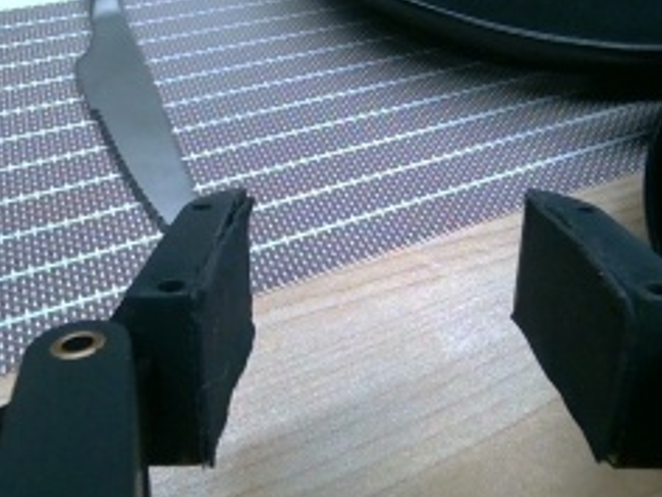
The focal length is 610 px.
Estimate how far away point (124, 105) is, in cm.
18.3
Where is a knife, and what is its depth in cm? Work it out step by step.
Position in the image: (124, 96)
Edges: (78, 73), (138, 50)
Span in the image = √((138 − 78)² + (73 − 50)²) = 64 px
True span ≈ 2.1 cm
Depth = focal length × true span / span in the image = 610 × 2.1 / 64 = 20.0 cm
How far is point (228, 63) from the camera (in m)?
0.204
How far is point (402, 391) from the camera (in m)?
0.126
